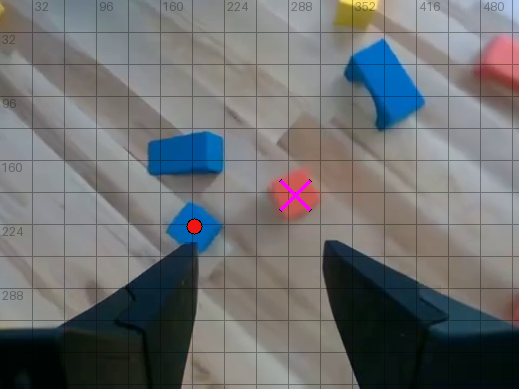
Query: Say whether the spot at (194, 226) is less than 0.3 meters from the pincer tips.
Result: yes
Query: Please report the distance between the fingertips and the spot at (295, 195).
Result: about 0.158 meters
